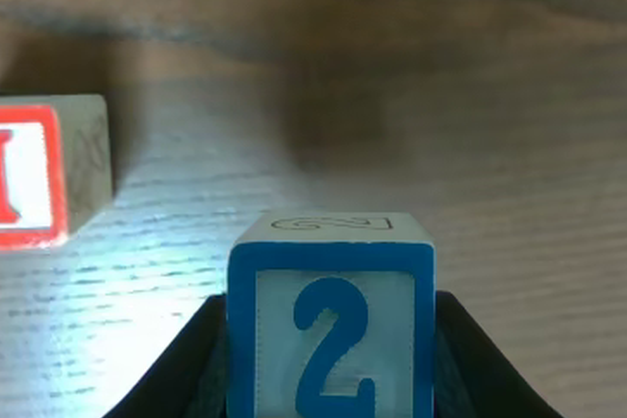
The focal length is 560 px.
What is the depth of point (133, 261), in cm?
14.7
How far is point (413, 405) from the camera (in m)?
0.08
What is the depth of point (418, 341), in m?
0.08
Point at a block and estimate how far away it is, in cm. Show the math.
Pixel: (329, 268)
Edges: (228, 329), (432, 329)
Apparent size = 432 - 228 = 204 px
Actual size ~ 2.9 cm
Depth = focal length * actual size / apparent size = 560 * 2.9 / 204 = 8.0 cm
